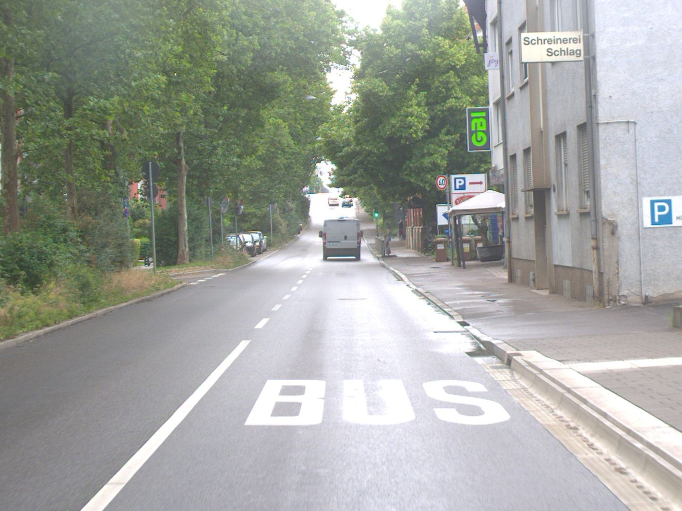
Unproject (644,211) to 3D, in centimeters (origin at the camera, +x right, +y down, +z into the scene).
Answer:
(511, -74, 2760)

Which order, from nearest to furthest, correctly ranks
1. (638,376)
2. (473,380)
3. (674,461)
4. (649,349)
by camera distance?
(674,461) < (638,376) < (473,380) < (649,349)

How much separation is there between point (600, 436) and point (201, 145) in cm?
6327

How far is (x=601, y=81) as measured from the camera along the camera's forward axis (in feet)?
93.7

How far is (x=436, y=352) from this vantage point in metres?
20.6

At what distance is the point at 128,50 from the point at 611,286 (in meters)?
15.7

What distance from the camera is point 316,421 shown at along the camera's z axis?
13.3 m

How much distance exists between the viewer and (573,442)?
39.4 ft

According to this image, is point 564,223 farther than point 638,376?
Yes

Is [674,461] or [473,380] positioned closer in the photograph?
[674,461]

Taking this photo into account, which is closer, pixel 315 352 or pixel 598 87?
pixel 315 352

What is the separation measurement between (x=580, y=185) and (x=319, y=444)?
70.8 ft

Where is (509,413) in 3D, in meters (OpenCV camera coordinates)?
(1.43, 1.33, 13.90)

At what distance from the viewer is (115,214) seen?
38.7 meters

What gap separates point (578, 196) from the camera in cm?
3305

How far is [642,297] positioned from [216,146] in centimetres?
4916

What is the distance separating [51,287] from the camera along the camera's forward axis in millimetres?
30531

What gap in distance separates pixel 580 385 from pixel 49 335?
478 inches

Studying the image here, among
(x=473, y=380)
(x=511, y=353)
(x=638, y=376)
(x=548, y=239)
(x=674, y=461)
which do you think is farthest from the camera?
(x=548, y=239)

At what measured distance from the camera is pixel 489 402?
48.3 ft

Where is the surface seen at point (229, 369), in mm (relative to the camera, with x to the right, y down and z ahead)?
(-1217, 1238, 17927)

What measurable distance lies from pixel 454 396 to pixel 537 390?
1.00 metres

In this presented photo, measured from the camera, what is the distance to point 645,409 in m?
12.3
